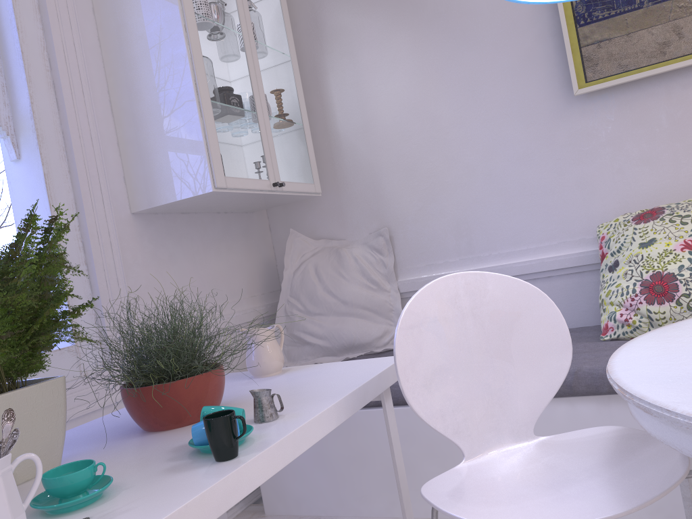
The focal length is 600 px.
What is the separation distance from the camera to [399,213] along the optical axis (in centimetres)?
279

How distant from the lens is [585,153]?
2.44m

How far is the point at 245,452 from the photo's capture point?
1048 mm

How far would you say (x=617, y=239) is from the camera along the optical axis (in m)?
2.19

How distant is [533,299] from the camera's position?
1.39 metres

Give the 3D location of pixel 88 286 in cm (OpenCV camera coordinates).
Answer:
(-88, 9, 205)

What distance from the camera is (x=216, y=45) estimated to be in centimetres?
222

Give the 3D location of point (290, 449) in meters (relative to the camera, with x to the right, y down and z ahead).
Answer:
(-0.10, 0.35, 1.11)

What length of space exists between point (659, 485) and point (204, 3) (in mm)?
2062

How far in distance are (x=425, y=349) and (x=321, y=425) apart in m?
0.28

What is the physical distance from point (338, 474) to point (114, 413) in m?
0.88

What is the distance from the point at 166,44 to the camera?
2.11m

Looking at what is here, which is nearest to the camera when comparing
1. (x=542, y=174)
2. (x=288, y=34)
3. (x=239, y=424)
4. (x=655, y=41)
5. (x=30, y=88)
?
(x=239, y=424)

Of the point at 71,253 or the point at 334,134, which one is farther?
the point at 334,134

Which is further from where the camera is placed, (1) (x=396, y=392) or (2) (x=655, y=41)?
(2) (x=655, y=41)

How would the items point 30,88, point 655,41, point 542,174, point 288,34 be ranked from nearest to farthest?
point 30,88
point 655,41
point 542,174
point 288,34

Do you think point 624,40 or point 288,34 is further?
point 288,34

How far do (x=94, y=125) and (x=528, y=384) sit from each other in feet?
5.57

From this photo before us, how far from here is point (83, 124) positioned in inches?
82.5

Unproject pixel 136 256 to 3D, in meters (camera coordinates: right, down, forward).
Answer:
(-0.78, -0.01, 2.22)

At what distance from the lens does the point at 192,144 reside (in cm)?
209

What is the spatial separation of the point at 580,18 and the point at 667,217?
34.0 inches

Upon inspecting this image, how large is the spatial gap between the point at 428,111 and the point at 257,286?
1148 millimetres
